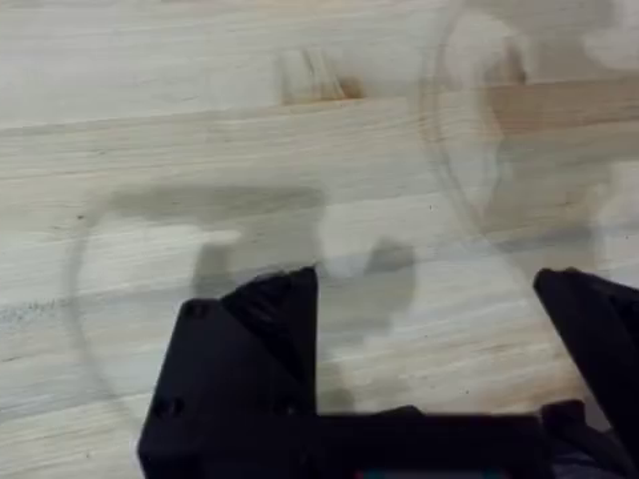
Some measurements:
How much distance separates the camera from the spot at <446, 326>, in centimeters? About 46.1 cm.
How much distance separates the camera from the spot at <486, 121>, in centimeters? About 46.2 cm.
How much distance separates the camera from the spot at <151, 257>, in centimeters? About 40.5 cm.
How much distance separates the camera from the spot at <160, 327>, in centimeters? About 40.8 cm.
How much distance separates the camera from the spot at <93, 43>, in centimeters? About 39.0 cm.
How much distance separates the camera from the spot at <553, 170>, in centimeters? About 47.9 cm.
